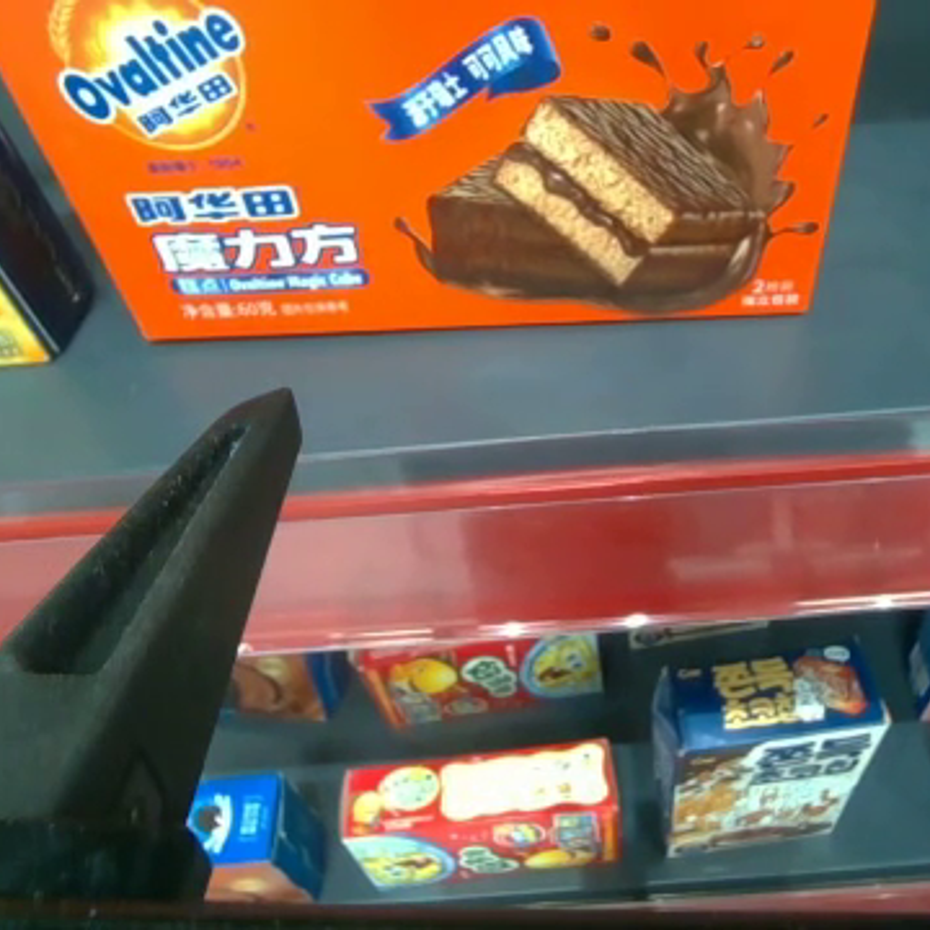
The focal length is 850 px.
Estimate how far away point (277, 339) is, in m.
0.21
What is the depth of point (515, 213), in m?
0.19
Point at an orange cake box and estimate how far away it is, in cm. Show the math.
Location: (494, 812)
Opposite edges: (341, 832), (618, 799)
Span in pixels = sqrt((618 - 341)^2 + (832 - 799)^2) = 279 px
True span: about 14.0 cm
Distance from the camera = focal length * true span / span in pixels = 850 * 14.0 / 279 = 42.7 cm
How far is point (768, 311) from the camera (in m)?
0.20
